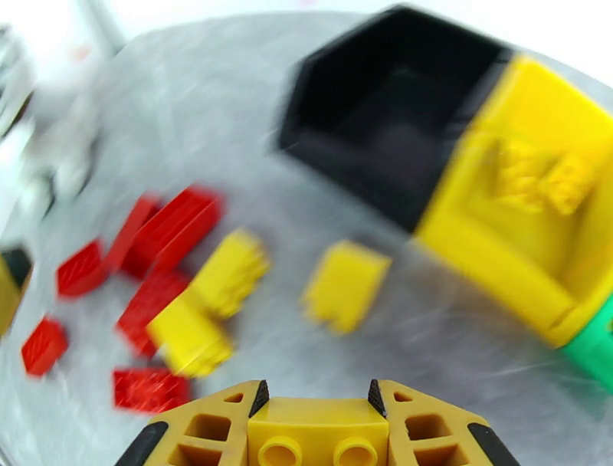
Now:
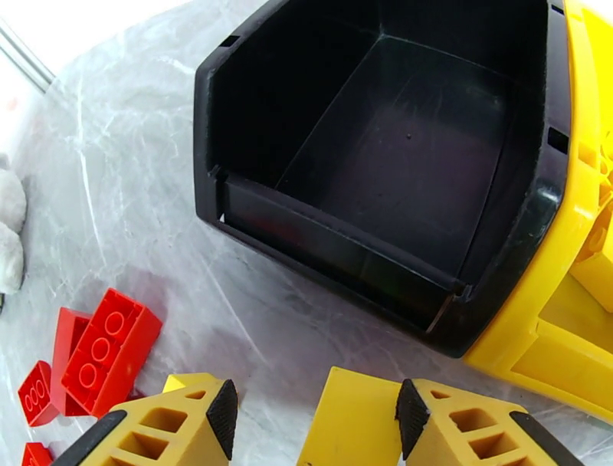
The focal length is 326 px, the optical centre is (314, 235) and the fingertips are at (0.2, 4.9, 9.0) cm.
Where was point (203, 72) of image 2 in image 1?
[308, 63]
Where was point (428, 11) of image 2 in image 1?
[432, 57]
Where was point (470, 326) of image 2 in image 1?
[416, 211]
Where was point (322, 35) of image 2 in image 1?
[367, 60]
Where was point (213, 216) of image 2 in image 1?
[291, 142]
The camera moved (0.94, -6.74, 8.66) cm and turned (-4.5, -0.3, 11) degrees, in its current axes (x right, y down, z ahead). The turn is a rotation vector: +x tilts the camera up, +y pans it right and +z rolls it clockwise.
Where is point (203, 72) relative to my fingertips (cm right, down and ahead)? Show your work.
Same point in image 1: (308, 63)
Lens distortion: too large to triangulate
Depth by eye: about 9.7 cm
Right of the camera: about -3.9 cm
Down from the camera: about -5.6 cm
Offset = (right, down, depth) - fingertips = (-3.9, -5.6, 9.7) - (0.2, 4.9, 9.0) = (-4.1, -10.5, 0.7) cm
Between the fingers? no
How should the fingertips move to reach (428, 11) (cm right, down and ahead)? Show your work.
Same point in image 1: (432, 57)
Lens distortion: too large to triangulate
Depth by eye: about 14.9 cm
Right of the camera: about 6.9 cm
Down from the camera: about -13.5 cm
Offset = (right, down, depth) - fingertips = (6.9, -13.5, 14.9) - (0.2, 4.9, 9.0) = (6.7, -18.4, 5.9) cm
Between the fingers? no
